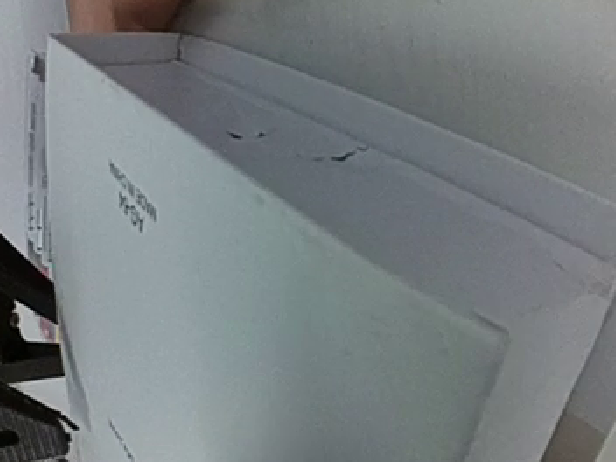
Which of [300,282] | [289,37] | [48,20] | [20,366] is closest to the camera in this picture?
[300,282]

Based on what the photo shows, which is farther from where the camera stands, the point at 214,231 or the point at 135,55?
the point at 135,55

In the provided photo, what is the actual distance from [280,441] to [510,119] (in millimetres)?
65

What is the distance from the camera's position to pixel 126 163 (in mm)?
120

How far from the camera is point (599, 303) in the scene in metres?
0.061

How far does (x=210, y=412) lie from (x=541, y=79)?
0.079 meters

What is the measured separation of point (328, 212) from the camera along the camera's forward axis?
7.4 cm

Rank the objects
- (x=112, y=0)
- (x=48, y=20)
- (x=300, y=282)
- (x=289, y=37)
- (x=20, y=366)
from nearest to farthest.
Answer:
1. (x=300, y=282)
2. (x=289, y=37)
3. (x=112, y=0)
4. (x=20, y=366)
5. (x=48, y=20)

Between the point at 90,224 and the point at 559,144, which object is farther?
the point at 90,224

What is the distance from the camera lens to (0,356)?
0.734 feet

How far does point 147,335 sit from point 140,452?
38mm

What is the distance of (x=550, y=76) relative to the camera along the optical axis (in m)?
0.091

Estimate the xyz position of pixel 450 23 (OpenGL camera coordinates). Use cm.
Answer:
(2.6, 3.8, -10.4)

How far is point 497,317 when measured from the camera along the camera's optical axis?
5.4 cm

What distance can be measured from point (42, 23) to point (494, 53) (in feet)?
0.858

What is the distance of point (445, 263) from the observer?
0.211 feet

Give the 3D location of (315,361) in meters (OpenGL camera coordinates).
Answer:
(0.001, -0.016, -0.074)

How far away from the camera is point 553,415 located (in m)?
0.065

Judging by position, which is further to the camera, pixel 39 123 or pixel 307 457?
pixel 39 123

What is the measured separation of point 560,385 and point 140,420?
10.3cm

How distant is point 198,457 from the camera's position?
109 mm

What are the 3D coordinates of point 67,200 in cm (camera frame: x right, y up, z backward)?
(-6.9, 0.9, -16.3)

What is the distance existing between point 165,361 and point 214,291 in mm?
30
